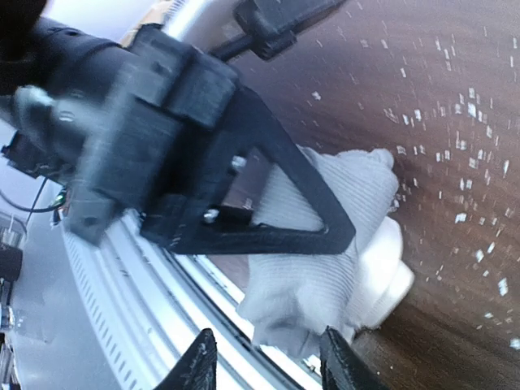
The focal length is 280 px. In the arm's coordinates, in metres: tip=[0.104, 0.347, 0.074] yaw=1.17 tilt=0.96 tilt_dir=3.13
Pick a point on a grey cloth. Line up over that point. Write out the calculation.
Grey cloth: at (298, 294)
Spot straight below the gripper: (307, 334)
Error right in the picture ≈ 0.003 m
Error up in the picture ≈ 0.020 m
Picture right, in the arm's axes = (cos(yaw), sin(yaw)) = (cos(1.17), sin(1.17)) = (0.390, 0.921)
Picture up, in the arm's axes = (-sin(yaw), cos(yaw)) = (-0.921, 0.390)
Move = error right · picture right + error up · picture up = 0.003 · (0.390, 0.921) + 0.020 · (-0.921, 0.390) = (-0.017, 0.011) m
New position = tip + move = (0.104, 0.347) + (-0.017, 0.011) = (0.087, 0.358) m
Distance to move = √((-0.017)² + 0.011²) = 0.02025 m
Lined up before moving (within 0.02 m)? 0.02025 ≥ 0.02, so no
